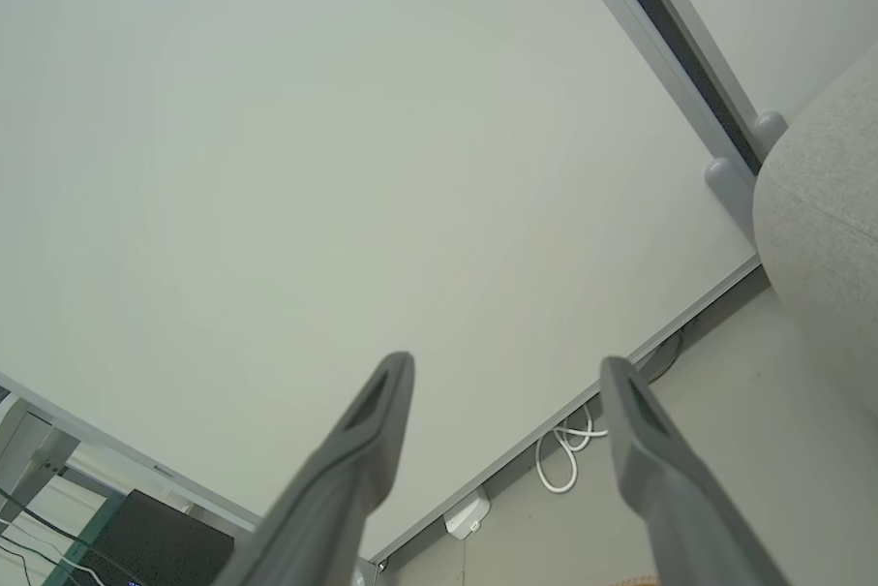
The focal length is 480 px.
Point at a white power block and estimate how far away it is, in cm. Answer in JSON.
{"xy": [465, 515], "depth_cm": 90.8}
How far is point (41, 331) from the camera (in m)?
0.651
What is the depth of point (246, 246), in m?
0.624
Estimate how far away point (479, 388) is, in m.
0.771
